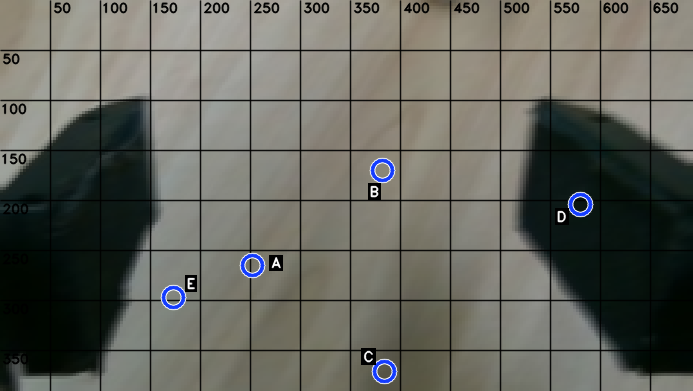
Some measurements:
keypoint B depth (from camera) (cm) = 14.5
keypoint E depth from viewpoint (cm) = 13.6
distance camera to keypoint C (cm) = 13.1
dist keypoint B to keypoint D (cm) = 6.3
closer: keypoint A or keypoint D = keypoint D
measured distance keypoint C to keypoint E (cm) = 5.2
